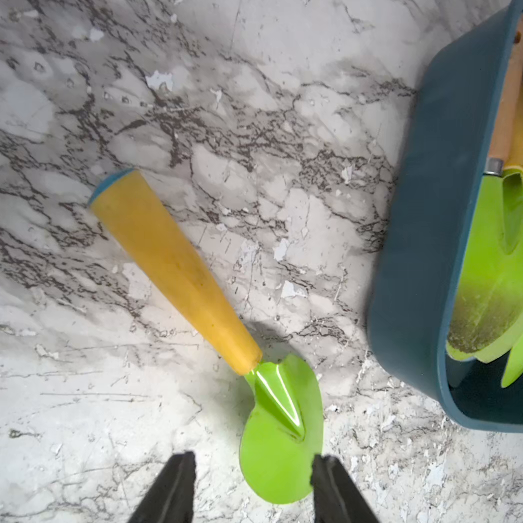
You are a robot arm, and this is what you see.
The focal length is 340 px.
- What's the spacing between the jaw tips and the loose shovel @ column 174, row 266?
a: 8 cm b: 16 cm
- a
- With a tolerance of 5 cm, is the gripper pointed at the storage box @ column 417, row 236?
a: No b: Yes
- a
- What is the projected distance from the fingertips to the storage box @ column 417, row 236 along the approach direction?
a: 20 cm b: 8 cm c: 13 cm
- c
